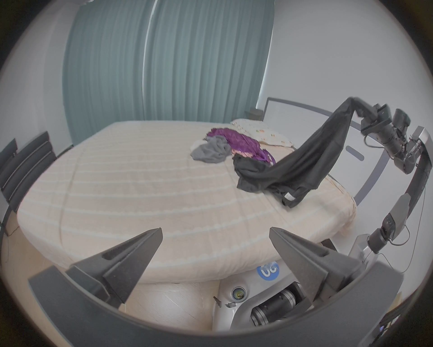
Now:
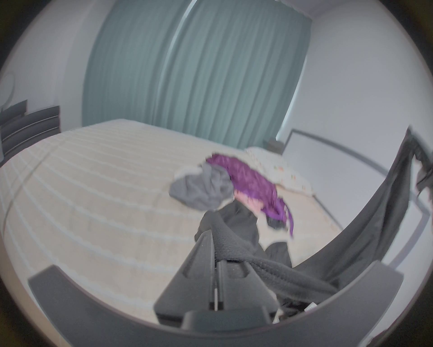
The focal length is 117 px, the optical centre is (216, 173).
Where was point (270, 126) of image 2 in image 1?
[248, 98]
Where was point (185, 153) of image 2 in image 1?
[187, 134]
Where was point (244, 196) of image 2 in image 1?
[239, 151]
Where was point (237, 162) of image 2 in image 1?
[229, 131]
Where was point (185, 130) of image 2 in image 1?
[175, 118]
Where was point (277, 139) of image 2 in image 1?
[257, 108]
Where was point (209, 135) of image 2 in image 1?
[197, 117]
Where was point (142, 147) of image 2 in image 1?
[154, 138]
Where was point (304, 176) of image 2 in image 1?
[283, 134]
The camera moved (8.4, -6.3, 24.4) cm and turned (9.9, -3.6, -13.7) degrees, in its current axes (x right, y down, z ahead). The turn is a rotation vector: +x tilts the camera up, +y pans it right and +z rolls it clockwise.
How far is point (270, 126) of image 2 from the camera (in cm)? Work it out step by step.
Same point in image 1: (248, 98)
Lens distortion: too large to triangulate
Estimated depth ≈ 149.0 cm
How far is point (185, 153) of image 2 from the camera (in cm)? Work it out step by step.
Same point in image 1: (187, 134)
Lens distortion: small
With the camera's turn undone = (187, 134) rotated by (-9.9, 3.6, 13.7) degrees = (203, 151)
Disparity in x = 203 − 185 = 18 px
Pixels from centre = 203 − 216 = -13 px
Depth = (focal length × move right − pixels from centre × move ahead) ÷ disparity = (117 × 8.4 − (-13) × 24.4) ÷ 18 = (982.8 − (-317.2)) ÷ 18 = 1300 ÷ 18 = 72.2 cm
